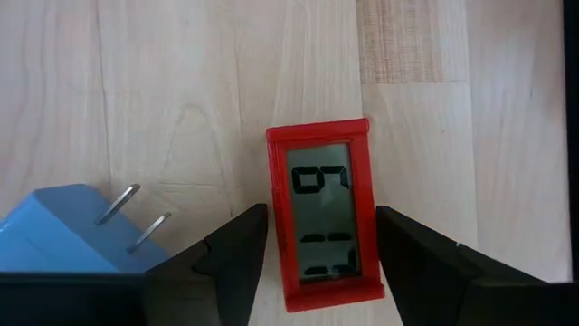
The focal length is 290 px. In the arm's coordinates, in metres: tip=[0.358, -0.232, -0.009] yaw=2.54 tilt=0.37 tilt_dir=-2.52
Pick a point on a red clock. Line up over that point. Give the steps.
Red clock: pixel (330, 217)
Spot straight below the gripper: (319, 216)
Offset right in the picture: about 0.000 m
Offset up in the picture: about 0.002 m
Picture right, in the arm's axes = (cos(yaw), sin(yaw)) = (cos(2.54), sin(2.54)) = (-0.824, 0.566)
Picture up, in the arm's axes = (-sin(yaw), cos(yaw)) = (-0.566, -0.824)
Move = offset right * picture right + offset up * picture up = 0.000 * (-0.824, 0.566) + 0.002 * (-0.566, -0.824) = (-0.001, -0.002) m
New position = tip + move = (0.358, -0.232) + (-0.001, -0.002) = (0.357, -0.234) m
Distance to move = sqrt((-0.001)^2 + (-0.002)^2) = 0.002 m
Lined up before the move (within 0.02 m)? 0.002 < 0.02, so yes
